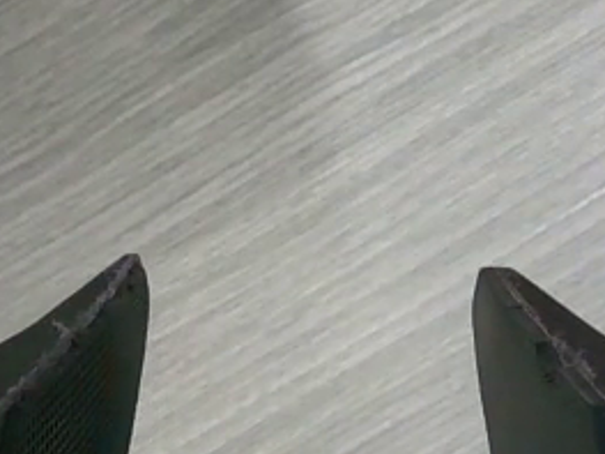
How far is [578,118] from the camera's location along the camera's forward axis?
0.258m

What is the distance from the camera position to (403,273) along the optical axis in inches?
10.50

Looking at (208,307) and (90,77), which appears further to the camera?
(208,307)

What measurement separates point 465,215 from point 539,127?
0.108ft

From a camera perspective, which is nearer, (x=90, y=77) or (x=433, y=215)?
(x=90, y=77)

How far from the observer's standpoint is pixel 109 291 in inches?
5.18

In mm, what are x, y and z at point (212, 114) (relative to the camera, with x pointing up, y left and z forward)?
(31, 24, 245)

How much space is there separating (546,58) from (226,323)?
119 mm

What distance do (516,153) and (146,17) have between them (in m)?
0.111

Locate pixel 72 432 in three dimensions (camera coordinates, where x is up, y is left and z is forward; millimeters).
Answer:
(-23, 26, 105)

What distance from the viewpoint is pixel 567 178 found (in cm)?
26.3

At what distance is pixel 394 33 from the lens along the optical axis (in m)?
0.243

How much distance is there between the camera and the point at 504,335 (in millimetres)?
125

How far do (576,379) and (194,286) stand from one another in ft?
0.578

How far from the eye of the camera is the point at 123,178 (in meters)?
0.248

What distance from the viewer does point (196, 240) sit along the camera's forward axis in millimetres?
256

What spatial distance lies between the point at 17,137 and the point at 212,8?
0.203ft

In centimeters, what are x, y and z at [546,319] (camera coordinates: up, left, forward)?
(-1.2, -3.1, 11.6)

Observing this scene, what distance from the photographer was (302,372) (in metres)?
0.273

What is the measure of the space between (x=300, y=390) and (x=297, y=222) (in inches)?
2.09
